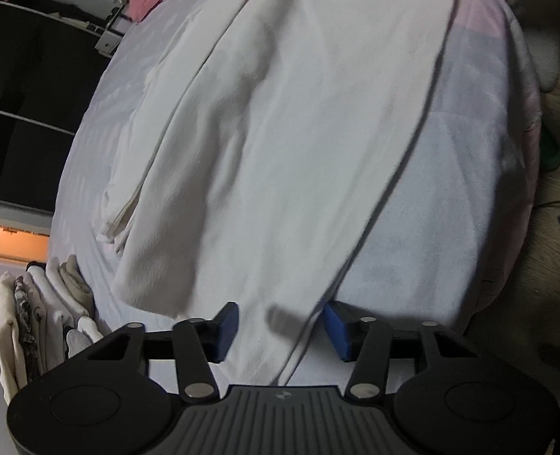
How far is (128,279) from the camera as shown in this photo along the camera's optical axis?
21.1 cm

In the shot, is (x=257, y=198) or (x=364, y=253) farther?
(x=257, y=198)

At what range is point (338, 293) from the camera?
0.156 meters

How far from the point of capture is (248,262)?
0.198 meters

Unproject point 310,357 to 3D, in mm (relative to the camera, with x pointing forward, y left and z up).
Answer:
(158, -19, -79)

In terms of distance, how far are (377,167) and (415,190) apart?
0.027m

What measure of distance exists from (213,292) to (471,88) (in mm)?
234

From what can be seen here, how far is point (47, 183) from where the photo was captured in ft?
6.004

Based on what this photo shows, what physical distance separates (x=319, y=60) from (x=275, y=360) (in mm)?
226

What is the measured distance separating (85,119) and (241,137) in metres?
1.352

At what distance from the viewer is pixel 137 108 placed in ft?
1.486

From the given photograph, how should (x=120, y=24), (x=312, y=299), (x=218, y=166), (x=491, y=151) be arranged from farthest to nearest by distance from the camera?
(x=120, y=24) > (x=218, y=166) > (x=312, y=299) > (x=491, y=151)

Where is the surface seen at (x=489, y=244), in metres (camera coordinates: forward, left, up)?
(0.117, -0.110, -0.008)

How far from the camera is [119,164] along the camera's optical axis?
412 millimetres

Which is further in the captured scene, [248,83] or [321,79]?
[248,83]

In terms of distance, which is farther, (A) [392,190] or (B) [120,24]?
(B) [120,24]

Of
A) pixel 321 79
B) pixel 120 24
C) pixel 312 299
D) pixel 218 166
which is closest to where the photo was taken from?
pixel 312 299

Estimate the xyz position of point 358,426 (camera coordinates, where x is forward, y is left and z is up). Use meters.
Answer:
(0.046, -0.016, -0.041)

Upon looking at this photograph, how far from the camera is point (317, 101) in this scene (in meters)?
0.190

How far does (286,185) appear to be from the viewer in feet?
0.630

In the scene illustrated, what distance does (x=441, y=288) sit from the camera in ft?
0.400

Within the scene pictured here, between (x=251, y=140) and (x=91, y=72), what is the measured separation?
102.76 inches

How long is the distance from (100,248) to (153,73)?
0.337 meters
